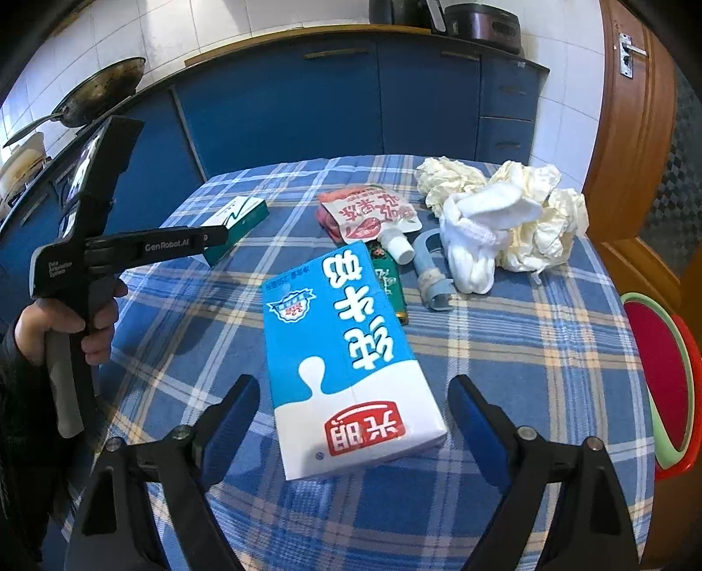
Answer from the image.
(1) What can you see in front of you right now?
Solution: I see a kitchen table with a plaid cloth, holding a blue and white carton, a pouch, crumpled paper and a few other small items, with a person's hand holding a black device on the left.
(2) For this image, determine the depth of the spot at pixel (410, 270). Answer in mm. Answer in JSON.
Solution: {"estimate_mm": 195}
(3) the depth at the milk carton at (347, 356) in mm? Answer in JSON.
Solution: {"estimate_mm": 110}
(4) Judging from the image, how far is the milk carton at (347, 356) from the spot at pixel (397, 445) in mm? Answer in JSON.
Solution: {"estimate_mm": 42}
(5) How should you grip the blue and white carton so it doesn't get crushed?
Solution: Gently, by its opposite sides.
